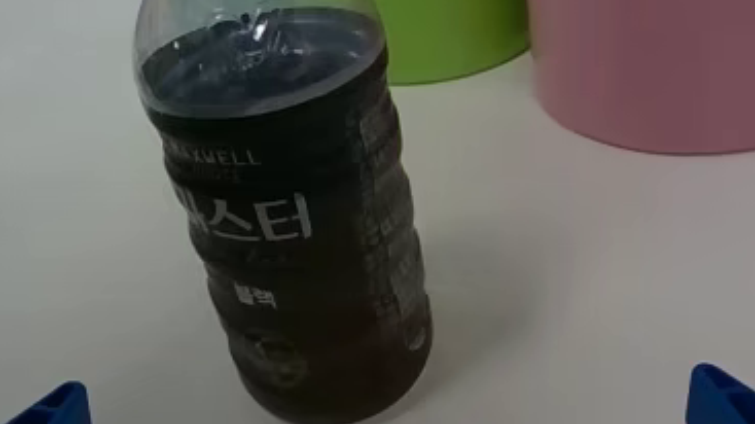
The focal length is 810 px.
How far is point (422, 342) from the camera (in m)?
0.270
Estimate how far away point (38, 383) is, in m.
0.306
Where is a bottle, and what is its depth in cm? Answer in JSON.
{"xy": [268, 91], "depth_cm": 19.7}
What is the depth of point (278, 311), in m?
0.234
